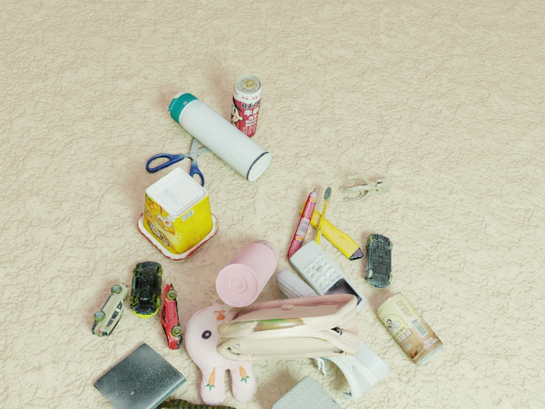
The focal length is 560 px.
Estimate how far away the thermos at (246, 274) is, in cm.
89.5
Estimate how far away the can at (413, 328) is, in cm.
95.0
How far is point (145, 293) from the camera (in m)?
0.907
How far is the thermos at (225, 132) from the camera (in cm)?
108.2
